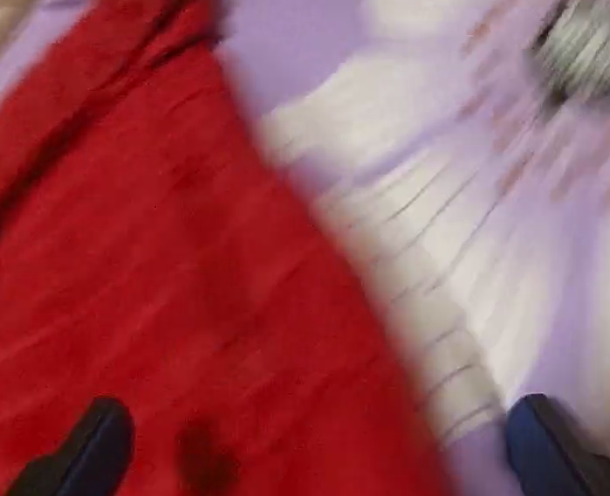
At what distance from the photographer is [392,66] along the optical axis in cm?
17.5

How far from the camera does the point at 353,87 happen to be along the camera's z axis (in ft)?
0.600

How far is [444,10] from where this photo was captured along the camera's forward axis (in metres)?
0.170

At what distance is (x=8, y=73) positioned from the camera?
52.4cm

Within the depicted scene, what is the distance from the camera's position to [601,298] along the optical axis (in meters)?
0.109

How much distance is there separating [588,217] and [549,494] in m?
0.068

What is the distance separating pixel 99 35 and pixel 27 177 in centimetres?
9.8

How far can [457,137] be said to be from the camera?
0.490 feet

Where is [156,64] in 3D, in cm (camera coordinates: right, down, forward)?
(-8.2, -10.1, 27.8)

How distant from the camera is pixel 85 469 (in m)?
0.089

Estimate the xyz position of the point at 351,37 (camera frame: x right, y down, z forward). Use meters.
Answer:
(0.017, -0.081, 0.197)

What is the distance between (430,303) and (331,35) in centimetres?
12.5

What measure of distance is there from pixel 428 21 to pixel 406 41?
1.1 cm

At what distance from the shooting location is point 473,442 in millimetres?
111

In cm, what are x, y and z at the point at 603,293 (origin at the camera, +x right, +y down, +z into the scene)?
(6.8, 1.0, 10.9)

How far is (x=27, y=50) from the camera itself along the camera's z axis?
51.6cm
